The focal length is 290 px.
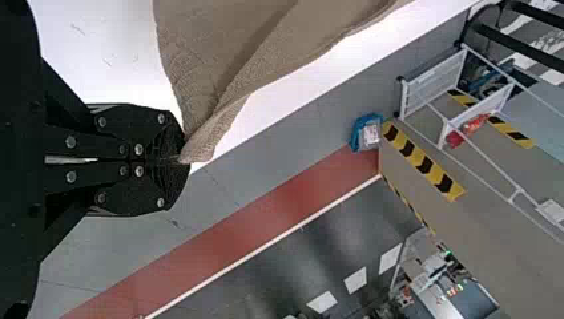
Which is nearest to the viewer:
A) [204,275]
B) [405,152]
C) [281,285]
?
[405,152]

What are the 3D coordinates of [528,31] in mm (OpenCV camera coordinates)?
(2083, -1093, 2463)

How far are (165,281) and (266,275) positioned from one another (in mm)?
1431

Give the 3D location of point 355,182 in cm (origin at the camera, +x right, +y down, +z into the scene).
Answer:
(71.5, 25.3, 297.6)

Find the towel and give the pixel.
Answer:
(226, 60)

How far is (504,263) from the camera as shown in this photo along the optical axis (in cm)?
184.0

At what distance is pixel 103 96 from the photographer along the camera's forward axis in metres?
0.411

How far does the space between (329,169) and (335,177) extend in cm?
20.8

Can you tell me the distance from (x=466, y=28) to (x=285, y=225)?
2.219 m

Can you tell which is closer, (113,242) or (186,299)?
(113,242)

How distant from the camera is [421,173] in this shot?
2155 mm

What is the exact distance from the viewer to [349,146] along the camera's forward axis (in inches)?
95.45

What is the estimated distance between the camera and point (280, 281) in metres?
4.059

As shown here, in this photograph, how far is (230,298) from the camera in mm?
3610

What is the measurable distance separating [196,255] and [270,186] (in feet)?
3.024

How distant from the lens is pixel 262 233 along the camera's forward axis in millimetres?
2782

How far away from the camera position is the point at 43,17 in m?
0.323

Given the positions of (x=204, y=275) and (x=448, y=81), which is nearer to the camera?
(x=448, y=81)
